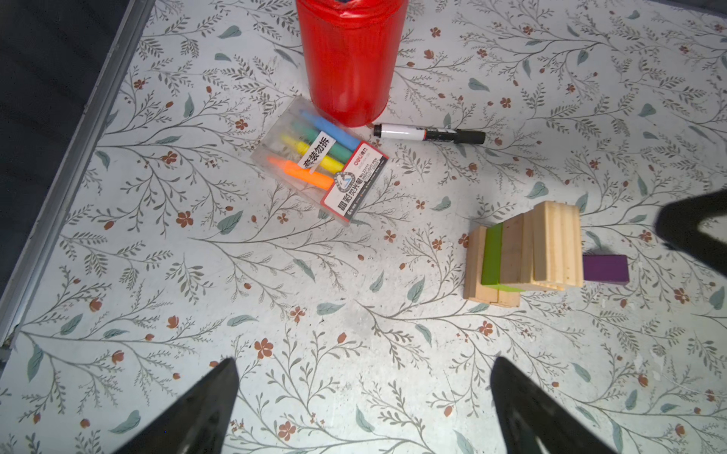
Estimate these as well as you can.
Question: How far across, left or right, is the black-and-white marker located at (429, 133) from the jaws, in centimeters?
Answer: The sideways correction needed to align the end effector with the black-and-white marker located at (429, 133) is 8.7 cm right.

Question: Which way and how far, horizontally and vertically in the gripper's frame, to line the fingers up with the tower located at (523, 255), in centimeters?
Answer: To center the tower located at (523, 255) on the tool axis, the gripper moves 13.8 cm right and 3.1 cm down.

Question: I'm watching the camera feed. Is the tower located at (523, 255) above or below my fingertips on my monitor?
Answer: In the picture, the tower located at (523, 255) is above the fingertips.

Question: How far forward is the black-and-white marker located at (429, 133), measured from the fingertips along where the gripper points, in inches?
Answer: Ignoring sideways offset, the black-and-white marker located at (429, 133) is ahead of the fingertips along the tool axis by 10.9 in.

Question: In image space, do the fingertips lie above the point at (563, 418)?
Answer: Yes.

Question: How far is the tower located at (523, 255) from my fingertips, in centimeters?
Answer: The gap from the gripper tips to the tower located at (523, 255) is around 18.7 cm.

